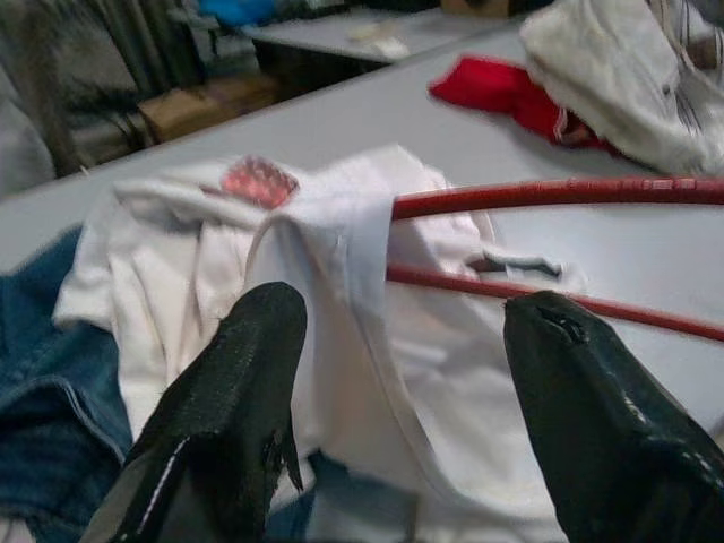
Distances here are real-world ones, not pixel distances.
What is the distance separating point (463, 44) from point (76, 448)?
0.944 m

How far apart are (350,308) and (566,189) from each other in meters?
0.061

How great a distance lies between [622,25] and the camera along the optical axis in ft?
1.404

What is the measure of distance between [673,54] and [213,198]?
0.437m

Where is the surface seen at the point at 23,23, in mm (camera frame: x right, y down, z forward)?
(-791, -578, 1045)

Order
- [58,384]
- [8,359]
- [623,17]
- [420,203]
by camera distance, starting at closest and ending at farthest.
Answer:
1. [420,203]
2. [58,384]
3. [8,359]
4. [623,17]

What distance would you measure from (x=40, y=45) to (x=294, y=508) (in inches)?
51.46

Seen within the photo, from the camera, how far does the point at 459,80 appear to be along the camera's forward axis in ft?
2.157

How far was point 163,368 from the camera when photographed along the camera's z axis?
0.895ft

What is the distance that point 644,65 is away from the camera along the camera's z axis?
16.45 inches

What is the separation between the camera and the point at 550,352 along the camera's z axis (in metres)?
0.078

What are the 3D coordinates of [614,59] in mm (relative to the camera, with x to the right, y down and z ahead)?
(233, -203, 428)

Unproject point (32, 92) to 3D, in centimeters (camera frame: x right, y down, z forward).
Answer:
(-84.5, -45.9, 114.2)

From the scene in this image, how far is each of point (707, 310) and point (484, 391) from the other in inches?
7.90

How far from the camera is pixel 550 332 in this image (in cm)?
7.9

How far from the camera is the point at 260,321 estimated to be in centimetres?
8.0

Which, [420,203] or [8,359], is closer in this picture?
[420,203]

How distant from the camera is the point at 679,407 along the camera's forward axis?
6.1 cm

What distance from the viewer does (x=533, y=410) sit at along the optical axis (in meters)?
0.084

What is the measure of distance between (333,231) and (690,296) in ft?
1.060

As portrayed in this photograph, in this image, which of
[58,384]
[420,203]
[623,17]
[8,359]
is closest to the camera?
[420,203]

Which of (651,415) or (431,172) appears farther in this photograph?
(431,172)

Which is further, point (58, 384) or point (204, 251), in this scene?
point (204, 251)
